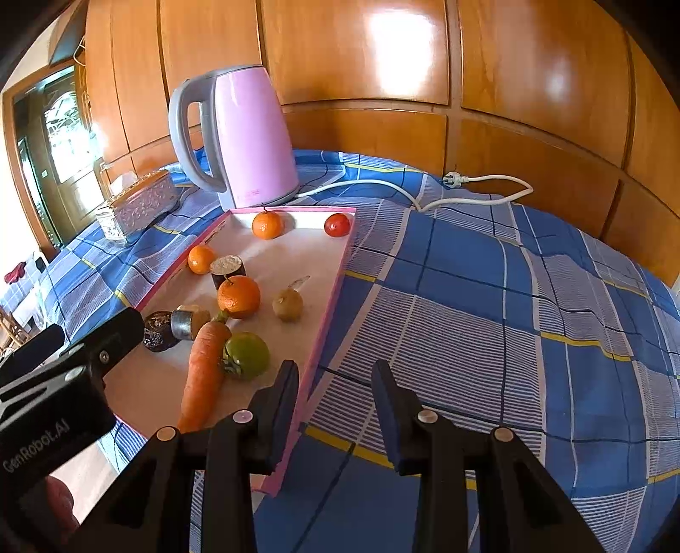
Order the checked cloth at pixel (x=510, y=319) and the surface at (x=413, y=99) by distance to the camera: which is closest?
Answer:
The checked cloth at pixel (x=510, y=319)
